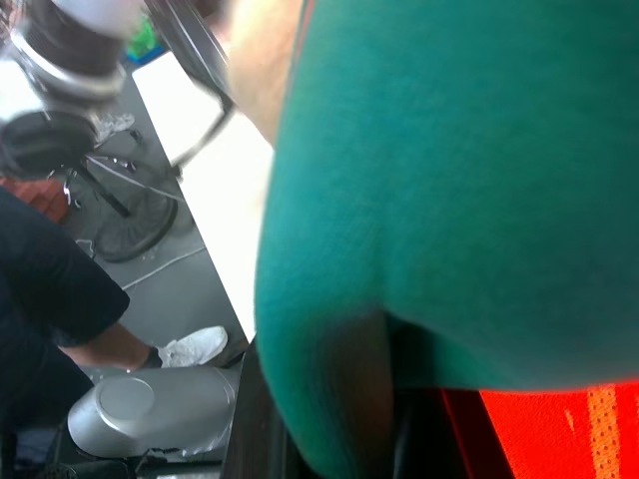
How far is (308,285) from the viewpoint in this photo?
0.160 feet

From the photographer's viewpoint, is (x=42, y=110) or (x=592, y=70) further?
(x=42, y=110)

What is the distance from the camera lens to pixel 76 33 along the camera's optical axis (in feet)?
0.776

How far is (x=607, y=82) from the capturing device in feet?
0.145

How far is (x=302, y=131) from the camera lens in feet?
0.159

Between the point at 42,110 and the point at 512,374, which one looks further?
the point at 42,110

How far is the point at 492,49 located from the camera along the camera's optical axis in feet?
0.147

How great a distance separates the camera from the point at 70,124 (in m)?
0.271

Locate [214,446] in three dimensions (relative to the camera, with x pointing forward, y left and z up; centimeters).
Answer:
(41.1, 10.5, -21.8)

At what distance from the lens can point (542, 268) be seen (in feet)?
0.154

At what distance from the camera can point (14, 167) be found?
11.00 inches

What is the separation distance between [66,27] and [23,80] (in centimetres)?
4.9

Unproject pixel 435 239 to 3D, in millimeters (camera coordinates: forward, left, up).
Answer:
(48, -15, 0)

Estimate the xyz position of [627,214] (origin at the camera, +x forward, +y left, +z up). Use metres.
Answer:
(0.045, -0.036, 0.003)

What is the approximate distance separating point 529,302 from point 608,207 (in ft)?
0.047

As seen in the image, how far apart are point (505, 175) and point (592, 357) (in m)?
0.030

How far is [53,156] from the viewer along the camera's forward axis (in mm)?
282

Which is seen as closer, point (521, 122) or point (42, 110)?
point (521, 122)

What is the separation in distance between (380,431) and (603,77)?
0.054 m

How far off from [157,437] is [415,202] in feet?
1.374

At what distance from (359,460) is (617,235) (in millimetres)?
45
